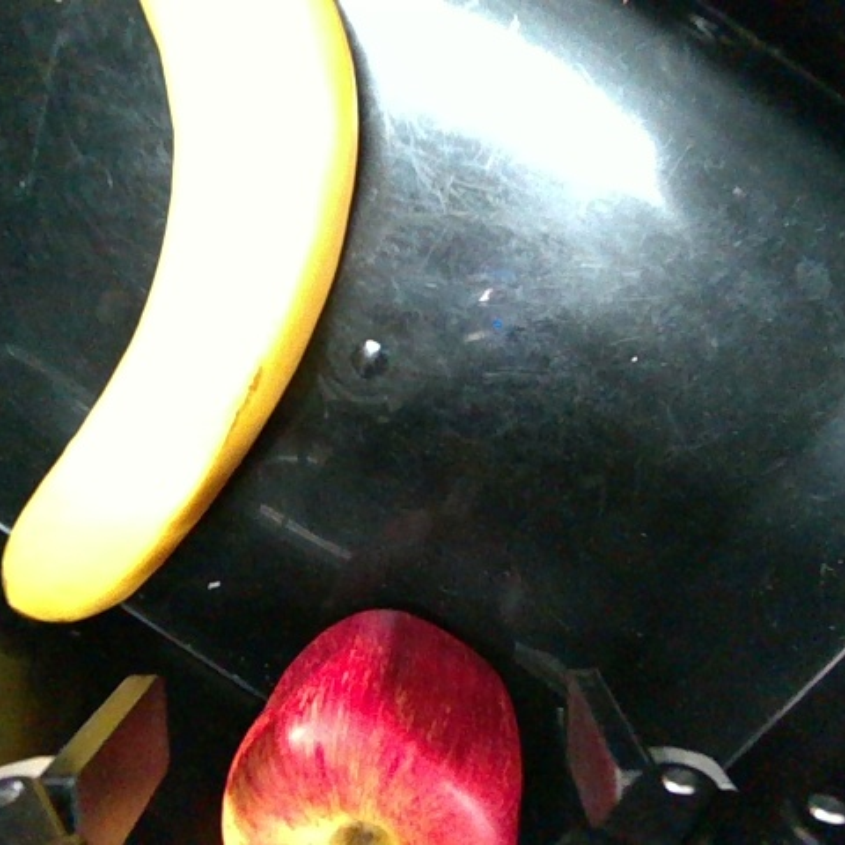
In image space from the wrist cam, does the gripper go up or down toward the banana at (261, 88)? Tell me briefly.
Up from the camera's view.
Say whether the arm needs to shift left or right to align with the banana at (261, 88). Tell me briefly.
It's left for the banana at (261, 88).
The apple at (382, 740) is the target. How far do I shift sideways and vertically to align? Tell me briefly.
4 mm right and 1 mm down to line up with the apple at (382, 740).
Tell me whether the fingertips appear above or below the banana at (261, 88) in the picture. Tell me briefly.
In the picture, the fingertips are below the banana at (261, 88).
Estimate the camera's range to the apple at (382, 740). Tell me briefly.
Its depth is about 144 mm.
